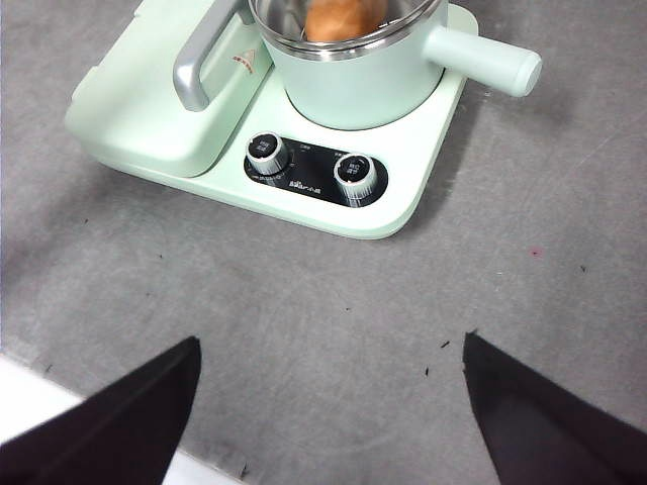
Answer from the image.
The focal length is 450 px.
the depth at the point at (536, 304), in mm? The depth is 362 millimeters.
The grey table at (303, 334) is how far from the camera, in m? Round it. It's roughly 0.39 meters from the lens.
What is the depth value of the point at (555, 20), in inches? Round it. About 19 inches from the camera.
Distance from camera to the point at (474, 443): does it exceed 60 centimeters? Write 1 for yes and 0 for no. 0
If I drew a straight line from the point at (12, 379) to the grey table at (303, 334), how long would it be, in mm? That's roughly 284 millimeters.
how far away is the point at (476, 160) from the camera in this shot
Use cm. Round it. It's 43 centimeters away.
